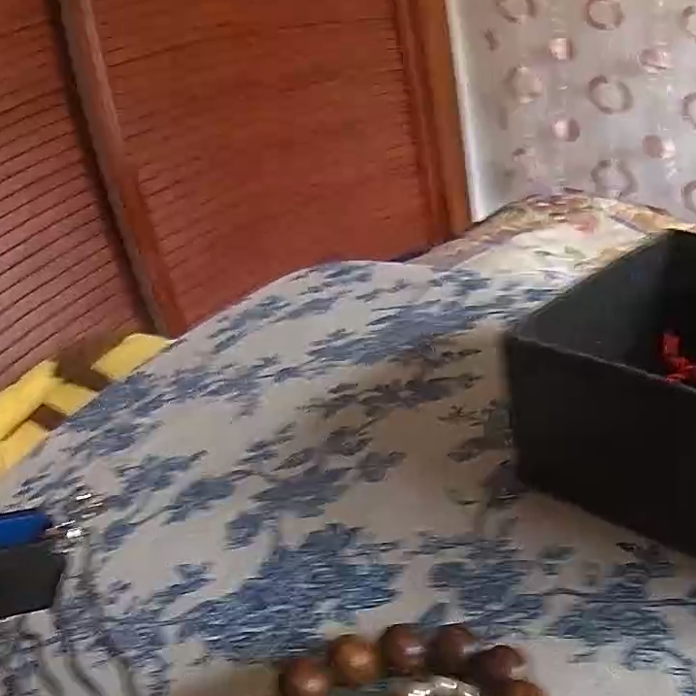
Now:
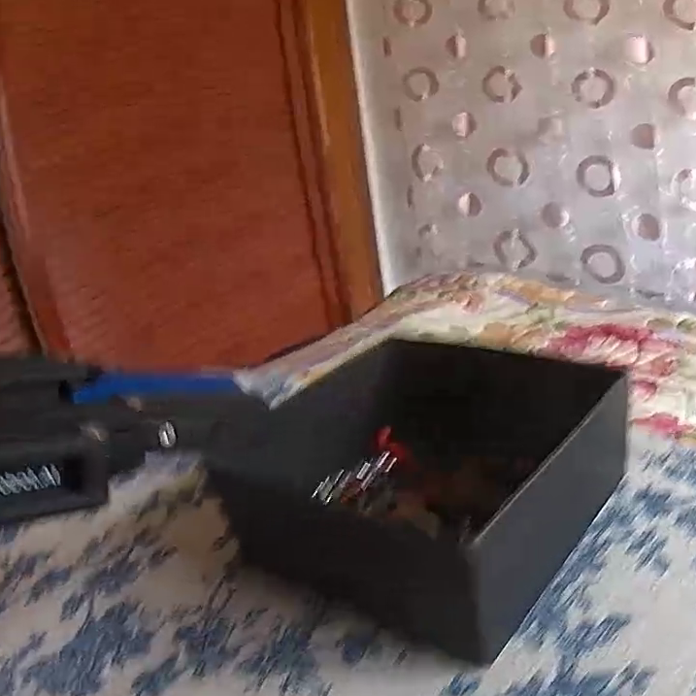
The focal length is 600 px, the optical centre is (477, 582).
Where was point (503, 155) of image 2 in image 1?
[604, 82]
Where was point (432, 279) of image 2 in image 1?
[540, 199]
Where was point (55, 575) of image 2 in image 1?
[207, 486]
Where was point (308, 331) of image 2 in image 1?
[409, 243]
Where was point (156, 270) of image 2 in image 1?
[254, 171]
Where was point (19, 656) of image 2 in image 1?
[165, 599]
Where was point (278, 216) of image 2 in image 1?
[381, 124]
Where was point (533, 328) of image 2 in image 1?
hidden
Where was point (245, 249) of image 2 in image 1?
[347, 156]
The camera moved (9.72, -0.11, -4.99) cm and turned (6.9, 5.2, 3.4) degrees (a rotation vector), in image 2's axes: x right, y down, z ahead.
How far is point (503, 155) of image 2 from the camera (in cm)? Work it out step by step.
Same point in image 1: (604, 82)
Lens distortion: too large to triangulate
Depth by eye ≈ 170.3 cm
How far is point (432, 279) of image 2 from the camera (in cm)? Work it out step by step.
Same point in image 1: (540, 199)
Lens distortion: too large to triangulate
Depth by eye ≈ 137.2 cm
